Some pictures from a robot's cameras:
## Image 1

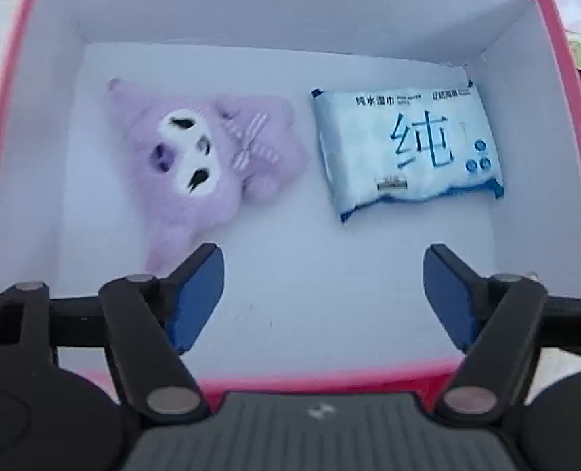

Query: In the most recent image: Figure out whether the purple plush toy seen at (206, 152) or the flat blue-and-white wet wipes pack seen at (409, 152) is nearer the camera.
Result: The purple plush toy
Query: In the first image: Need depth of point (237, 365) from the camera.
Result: 0.285m
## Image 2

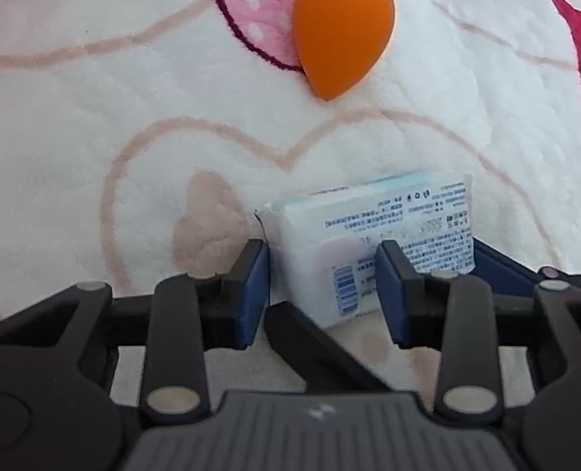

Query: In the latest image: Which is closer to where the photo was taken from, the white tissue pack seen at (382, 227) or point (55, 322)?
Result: Point (55, 322)
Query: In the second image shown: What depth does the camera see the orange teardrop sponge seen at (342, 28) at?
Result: 0.172m
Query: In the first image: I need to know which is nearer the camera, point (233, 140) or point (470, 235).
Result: Point (233, 140)
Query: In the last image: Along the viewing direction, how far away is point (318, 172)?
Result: 0.183m
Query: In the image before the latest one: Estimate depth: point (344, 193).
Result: 0.296m
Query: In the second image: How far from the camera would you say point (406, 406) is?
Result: 0.064m
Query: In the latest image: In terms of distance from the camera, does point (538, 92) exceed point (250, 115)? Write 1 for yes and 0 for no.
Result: 1
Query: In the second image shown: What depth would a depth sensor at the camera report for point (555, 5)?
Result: 0.261m
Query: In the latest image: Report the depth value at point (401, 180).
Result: 0.163m
